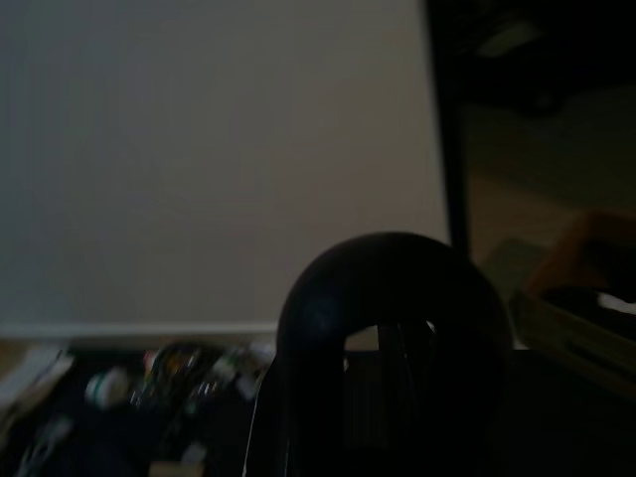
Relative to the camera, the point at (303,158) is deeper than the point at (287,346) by 50 cm.
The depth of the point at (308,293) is 6 cm.
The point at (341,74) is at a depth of 48 cm.
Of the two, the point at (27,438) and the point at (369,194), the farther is the point at (27,438).
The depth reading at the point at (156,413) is 84 cm.
